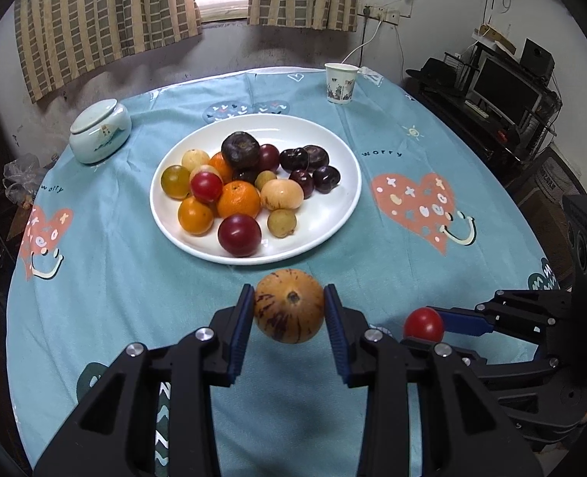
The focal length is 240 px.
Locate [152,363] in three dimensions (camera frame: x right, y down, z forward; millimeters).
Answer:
(-51, 46, 66)

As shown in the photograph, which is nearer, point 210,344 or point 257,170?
point 210,344

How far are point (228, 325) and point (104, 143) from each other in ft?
1.34

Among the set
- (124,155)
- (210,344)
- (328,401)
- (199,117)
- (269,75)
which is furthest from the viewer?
(269,75)

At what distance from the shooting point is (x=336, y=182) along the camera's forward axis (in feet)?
0.89

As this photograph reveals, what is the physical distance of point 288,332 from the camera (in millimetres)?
112

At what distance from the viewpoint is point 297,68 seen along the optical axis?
0.52 meters

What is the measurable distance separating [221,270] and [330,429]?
182 mm

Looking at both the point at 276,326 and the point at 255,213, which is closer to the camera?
the point at 276,326

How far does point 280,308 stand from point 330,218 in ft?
0.52

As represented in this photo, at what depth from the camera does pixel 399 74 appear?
1010 millimetres

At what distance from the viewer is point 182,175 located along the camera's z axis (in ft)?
0.81

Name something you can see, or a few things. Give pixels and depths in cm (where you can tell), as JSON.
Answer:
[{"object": "monitor", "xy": [508, 90]}, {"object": "white plate", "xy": [327, 224]}, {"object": "lidded pale ceramic jar", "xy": [100, 133], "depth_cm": 27.0}, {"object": "paper cup", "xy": [340, 83], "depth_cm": 39.7}]

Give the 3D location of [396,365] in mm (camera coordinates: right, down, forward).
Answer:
(33, 41, 62)

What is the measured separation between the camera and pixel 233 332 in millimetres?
82

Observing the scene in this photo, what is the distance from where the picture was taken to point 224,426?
145 mm

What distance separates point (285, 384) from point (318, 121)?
0.40m

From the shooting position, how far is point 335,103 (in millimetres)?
434
